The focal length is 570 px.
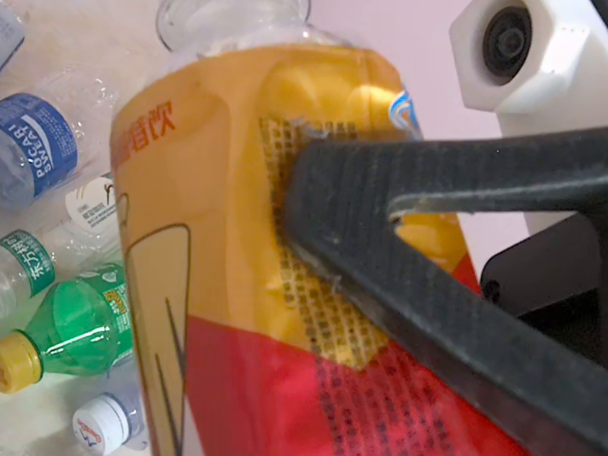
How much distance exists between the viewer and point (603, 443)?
0.076 meters

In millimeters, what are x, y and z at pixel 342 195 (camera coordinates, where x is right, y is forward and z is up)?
(5, 82, 4)

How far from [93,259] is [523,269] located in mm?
313

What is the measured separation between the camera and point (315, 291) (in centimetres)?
8.1

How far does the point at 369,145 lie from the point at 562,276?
69 mm

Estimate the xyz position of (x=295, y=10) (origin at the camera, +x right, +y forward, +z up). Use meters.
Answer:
(-0.002, 0.115, 0.040)

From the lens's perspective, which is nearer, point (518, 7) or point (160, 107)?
point (160, 107)

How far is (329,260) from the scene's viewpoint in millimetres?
78

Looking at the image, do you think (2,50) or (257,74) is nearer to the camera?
(257,74)

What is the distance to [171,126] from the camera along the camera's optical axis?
3.52 inches

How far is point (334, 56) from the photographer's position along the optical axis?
95 mm

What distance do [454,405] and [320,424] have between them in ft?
0.068

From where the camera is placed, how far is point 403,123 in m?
0.097

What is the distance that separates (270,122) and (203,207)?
0.016 m

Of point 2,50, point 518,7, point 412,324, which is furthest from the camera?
point 2,50

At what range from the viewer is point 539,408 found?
7.7 cm

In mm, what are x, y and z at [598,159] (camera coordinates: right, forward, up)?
(48, 94, 10)

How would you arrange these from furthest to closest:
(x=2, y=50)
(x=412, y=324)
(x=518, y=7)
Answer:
(x=2, y=50)
(x=518, y=7)
(x=412, y=324)

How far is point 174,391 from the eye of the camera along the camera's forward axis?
0.264ft

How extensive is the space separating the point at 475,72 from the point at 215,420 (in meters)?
0.131

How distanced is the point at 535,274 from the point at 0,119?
0.348 m

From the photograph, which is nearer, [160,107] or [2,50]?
[160,107]

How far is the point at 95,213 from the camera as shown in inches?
15.30
